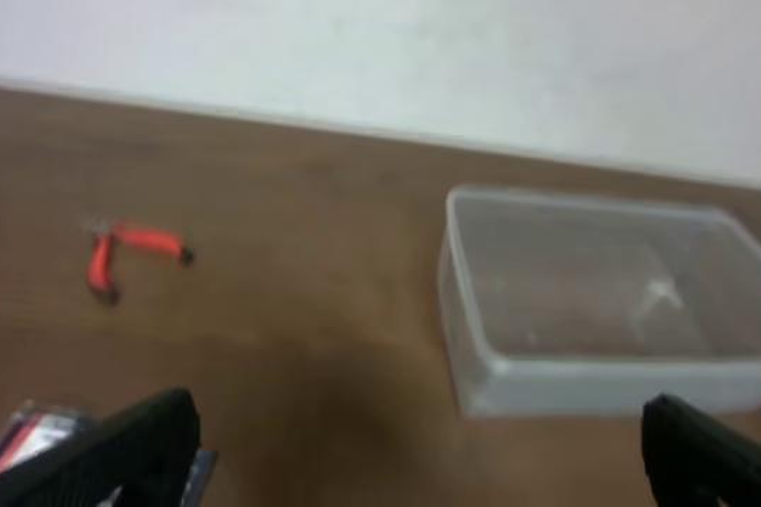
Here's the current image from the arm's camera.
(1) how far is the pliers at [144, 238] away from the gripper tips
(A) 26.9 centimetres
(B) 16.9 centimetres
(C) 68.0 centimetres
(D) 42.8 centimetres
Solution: D
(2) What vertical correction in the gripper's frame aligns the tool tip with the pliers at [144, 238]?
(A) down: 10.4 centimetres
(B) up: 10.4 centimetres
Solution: A
